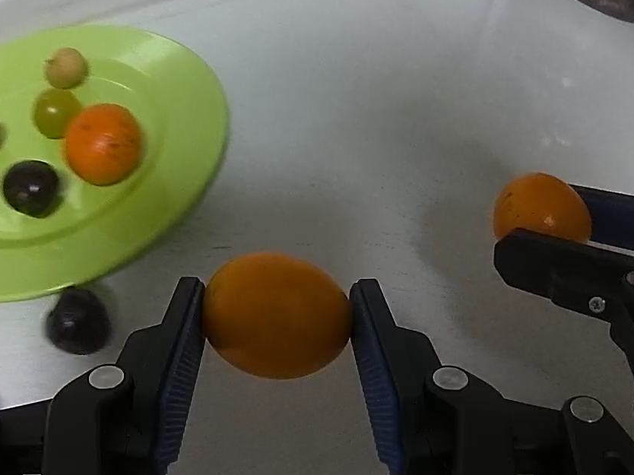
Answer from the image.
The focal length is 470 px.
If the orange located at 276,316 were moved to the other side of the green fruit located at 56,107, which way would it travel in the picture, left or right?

Left

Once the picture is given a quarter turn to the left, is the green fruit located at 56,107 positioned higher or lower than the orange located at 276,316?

Lower

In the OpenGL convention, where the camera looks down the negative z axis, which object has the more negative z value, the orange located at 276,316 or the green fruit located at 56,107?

The green fruit

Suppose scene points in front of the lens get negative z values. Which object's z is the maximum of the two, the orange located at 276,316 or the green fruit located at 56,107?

The orange

